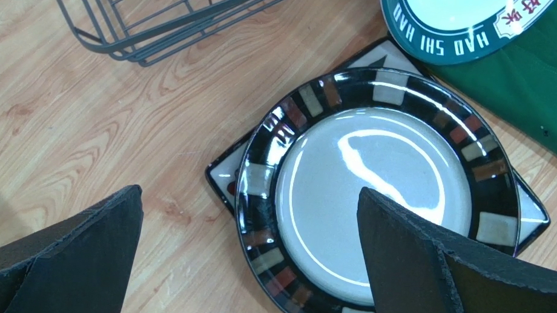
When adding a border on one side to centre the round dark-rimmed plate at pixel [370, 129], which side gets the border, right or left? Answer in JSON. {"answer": "right"}
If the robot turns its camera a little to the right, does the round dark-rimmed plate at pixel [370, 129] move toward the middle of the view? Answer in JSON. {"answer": "yes"}
